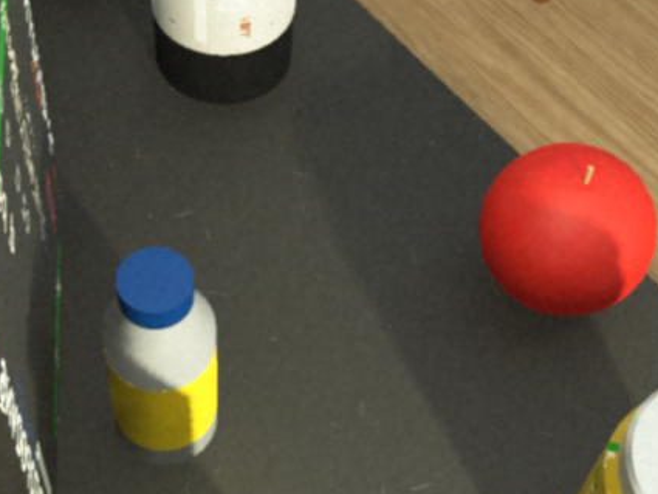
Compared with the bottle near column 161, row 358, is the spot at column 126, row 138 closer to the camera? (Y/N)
N

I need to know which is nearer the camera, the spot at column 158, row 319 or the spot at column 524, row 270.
the spot at column 158, row 319

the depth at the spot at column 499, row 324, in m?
about 0.64 m

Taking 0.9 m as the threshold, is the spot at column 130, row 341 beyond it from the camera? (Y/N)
N

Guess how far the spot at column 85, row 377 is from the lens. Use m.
about 0.61 m

